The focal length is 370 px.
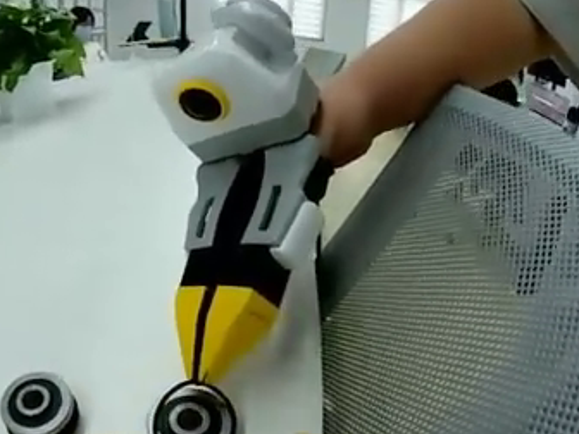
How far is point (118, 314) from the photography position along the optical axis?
220 mm

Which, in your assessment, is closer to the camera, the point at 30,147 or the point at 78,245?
the point at 78,245

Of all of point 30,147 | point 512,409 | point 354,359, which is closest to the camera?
point 512,409

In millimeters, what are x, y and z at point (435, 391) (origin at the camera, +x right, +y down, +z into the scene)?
(86, 92, 177)

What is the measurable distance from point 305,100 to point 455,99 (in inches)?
5.39

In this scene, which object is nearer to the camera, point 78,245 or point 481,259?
point 481,259

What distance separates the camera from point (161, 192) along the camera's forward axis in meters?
0.383

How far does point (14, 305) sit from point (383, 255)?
0.280 metres

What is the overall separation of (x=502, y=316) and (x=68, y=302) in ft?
0.913

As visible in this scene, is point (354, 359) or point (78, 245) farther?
point (78, 245)

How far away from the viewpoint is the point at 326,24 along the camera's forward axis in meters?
4.786

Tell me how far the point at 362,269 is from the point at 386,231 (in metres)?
0.036

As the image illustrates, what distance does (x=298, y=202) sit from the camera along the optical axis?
0.560 ft

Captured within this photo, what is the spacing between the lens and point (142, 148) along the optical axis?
1.622 ft

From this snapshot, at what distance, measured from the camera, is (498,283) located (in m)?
0.178

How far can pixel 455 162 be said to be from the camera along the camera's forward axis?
9.31 inches

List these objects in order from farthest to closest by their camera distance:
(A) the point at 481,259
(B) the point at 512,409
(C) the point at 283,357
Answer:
(C) the point at 283,357 > (A) the point at 481,259 > (B) the point at 512,409

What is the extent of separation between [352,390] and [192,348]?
0.420 ft

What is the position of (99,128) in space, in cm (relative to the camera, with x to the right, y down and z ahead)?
(-33.0, -17.1, 57.8)

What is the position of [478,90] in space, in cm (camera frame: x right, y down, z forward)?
(15.9, -10.9, 26.2)

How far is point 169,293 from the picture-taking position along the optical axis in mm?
248

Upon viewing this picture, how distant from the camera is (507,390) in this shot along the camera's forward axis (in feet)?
0.474

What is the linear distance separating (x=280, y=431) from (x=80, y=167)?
40.9 cm
